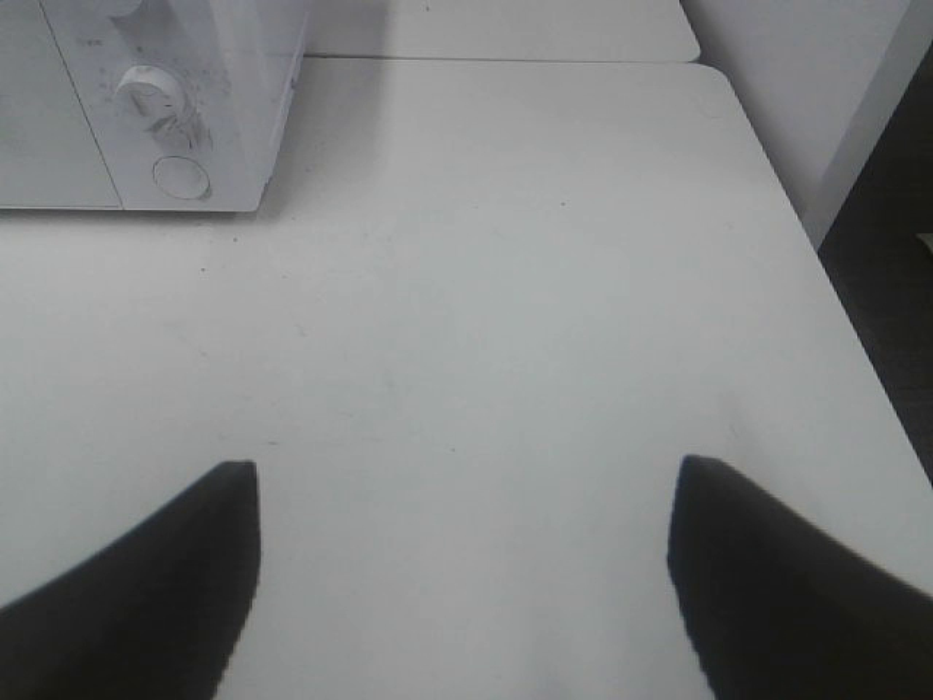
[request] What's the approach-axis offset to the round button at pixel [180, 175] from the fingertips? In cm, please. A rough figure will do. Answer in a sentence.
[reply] Along the tool axis, the round button at pixel [180, 175] sits beyond the tool tip by 39 cm.
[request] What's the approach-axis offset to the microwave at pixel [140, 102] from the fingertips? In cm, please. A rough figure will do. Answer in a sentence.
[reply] Along the tool axis, the microwave at pixel [140, 102] sits beyond the tool tip by 35 cm.
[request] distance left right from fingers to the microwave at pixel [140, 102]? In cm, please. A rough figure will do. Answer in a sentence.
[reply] The side offset from the fingertips to the microwave at pixel [140, 102] works out to 18 cm to the left.
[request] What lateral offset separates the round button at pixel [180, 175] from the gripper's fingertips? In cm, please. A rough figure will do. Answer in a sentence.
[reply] To be in line with the round button at pixel [180, 175], the fingertips should slide 18 cm to the left.
